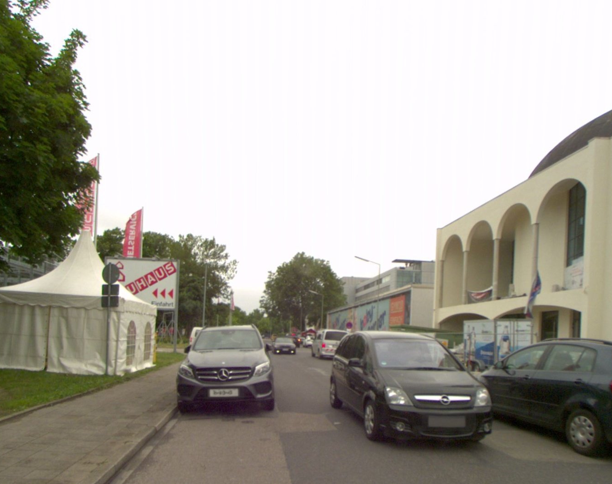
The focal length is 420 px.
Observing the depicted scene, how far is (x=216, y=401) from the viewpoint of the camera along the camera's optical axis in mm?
7073

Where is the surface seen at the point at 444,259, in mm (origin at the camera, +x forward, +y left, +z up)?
(39195, -12329, -1867)

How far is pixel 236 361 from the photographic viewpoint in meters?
7.86

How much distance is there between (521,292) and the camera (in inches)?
1191

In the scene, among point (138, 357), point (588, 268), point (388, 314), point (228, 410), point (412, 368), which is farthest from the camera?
point (388, 314)

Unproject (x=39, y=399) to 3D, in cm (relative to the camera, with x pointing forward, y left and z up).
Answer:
(754, 536, -310)

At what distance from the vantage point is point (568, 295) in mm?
23275

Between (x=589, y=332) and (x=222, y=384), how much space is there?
2078cm

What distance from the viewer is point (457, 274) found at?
39.2 m

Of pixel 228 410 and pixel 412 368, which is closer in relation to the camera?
pixel 412 368

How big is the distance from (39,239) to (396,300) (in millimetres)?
44834

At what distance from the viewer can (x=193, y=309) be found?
61.2 m

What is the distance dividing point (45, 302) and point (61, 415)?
5754mm

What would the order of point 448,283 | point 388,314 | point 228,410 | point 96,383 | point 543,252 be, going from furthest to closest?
point 388,314, point 448,283, point 543,252, point 96,383, point 228,410

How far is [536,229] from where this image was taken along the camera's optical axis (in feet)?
88.1

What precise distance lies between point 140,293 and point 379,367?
18.4 m

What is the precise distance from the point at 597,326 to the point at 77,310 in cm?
2310

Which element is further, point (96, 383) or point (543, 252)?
point (543, 252)

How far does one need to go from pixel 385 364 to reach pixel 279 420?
263 centimetres

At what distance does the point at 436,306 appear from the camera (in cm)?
3836

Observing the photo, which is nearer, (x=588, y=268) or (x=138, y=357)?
(x=138, y=357)

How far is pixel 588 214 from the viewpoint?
22593 millimetres

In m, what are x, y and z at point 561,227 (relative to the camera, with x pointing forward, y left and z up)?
(27.60, -15.51, 0.59)
